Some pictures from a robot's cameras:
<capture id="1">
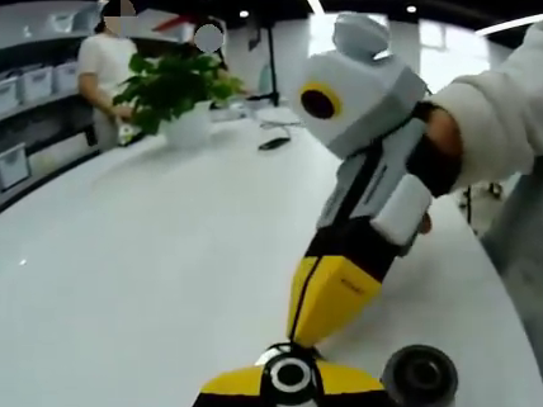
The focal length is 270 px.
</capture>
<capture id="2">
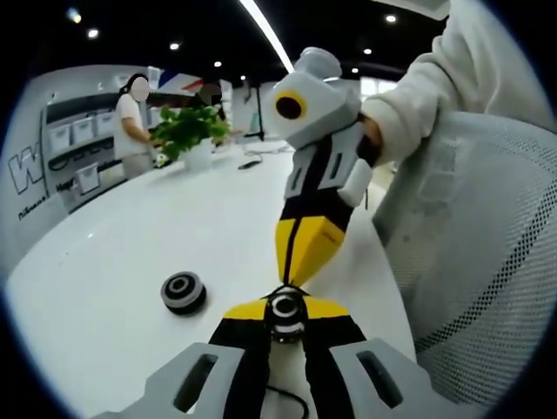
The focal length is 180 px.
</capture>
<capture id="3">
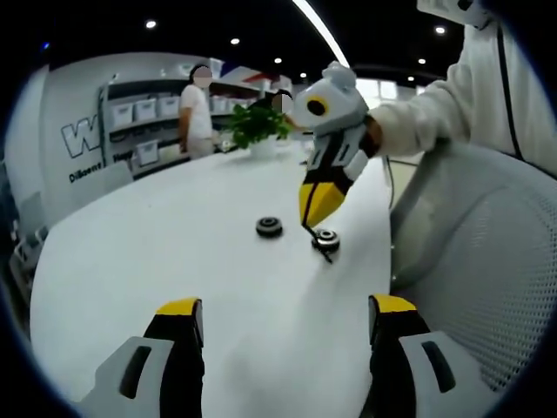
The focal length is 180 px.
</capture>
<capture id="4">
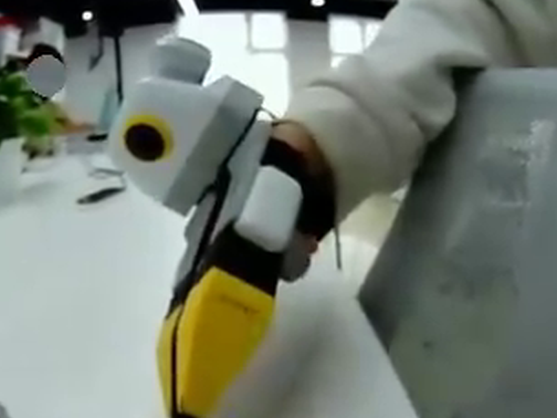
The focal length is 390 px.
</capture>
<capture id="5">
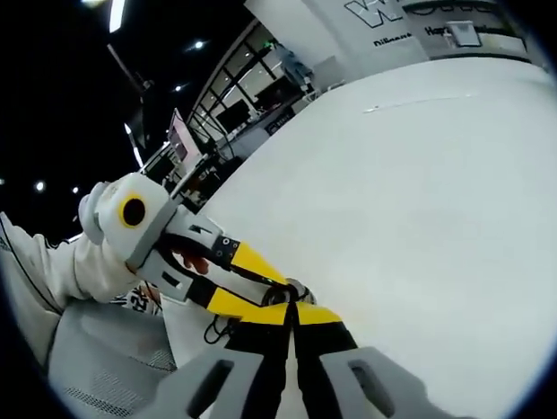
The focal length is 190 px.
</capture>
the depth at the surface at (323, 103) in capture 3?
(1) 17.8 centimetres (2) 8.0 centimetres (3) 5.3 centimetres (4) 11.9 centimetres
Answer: 1
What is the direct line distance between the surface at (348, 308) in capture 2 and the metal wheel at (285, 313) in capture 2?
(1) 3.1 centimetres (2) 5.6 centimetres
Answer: 2
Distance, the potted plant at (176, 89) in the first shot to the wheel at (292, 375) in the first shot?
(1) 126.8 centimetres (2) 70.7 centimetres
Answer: 2
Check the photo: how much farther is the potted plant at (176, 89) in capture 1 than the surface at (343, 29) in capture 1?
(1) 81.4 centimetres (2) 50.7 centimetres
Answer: 2
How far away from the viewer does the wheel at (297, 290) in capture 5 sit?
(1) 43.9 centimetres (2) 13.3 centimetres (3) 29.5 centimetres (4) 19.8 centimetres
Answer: 2
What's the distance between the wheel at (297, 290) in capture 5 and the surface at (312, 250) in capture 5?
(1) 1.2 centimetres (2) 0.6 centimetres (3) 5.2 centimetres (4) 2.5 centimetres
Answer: 3
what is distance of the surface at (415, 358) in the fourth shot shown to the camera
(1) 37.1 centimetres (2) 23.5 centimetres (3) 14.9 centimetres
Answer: 2
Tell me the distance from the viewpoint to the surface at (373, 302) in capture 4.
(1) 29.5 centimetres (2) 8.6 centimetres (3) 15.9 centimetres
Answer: 1
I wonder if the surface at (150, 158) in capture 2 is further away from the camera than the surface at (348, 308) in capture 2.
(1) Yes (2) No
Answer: 1
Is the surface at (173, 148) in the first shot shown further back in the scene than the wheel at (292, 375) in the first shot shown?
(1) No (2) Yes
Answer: 2
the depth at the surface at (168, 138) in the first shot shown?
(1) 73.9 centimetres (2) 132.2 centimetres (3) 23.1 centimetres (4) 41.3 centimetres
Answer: 1
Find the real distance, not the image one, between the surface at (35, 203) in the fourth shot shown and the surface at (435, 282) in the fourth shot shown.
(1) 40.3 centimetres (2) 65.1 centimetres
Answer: 2
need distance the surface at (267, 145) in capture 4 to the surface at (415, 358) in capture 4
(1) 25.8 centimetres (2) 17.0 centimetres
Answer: 2
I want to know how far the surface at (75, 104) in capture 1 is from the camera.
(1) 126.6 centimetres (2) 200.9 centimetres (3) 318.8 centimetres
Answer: 2
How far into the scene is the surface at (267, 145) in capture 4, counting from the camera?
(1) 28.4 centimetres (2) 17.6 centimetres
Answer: 2
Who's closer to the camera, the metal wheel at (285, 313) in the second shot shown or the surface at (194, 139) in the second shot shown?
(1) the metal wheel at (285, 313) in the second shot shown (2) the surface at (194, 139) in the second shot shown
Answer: 1
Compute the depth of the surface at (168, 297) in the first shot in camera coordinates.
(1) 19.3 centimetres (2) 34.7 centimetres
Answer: 1
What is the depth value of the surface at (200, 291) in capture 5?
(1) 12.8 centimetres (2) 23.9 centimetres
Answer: 1
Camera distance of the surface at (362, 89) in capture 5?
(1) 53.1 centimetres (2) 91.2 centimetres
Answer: 1
